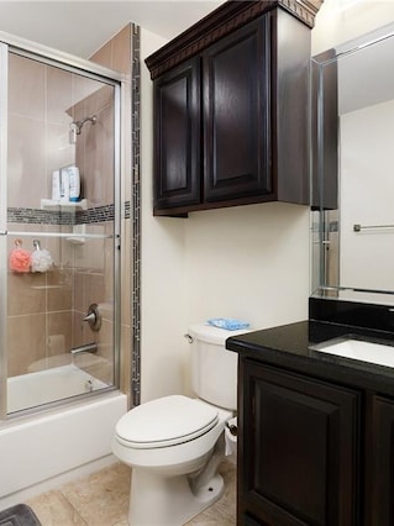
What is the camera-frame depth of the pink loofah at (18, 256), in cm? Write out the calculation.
Opposite edges: (20, 239), (20, 273)
True size parallel to the image plane ≈ 20.0 cm
Size in pixels = 273 - 239 = 34 px
Focal length ≈ 360 px
Depth = focal length * true size / size in pixels = 360 * 20.0 / 34 = 211.8 cm
